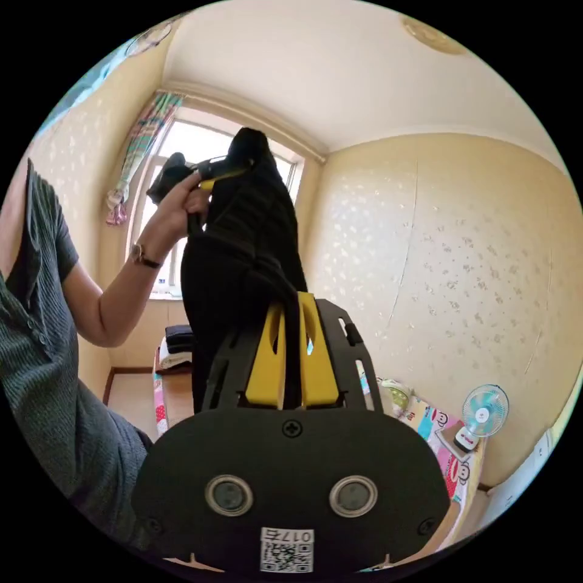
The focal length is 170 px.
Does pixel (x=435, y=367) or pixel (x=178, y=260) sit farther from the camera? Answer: Pixel (x=178, y=260)
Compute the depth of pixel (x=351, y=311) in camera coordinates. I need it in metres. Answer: 1.63 meters
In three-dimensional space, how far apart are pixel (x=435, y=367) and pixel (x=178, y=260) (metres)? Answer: 2.52 meters
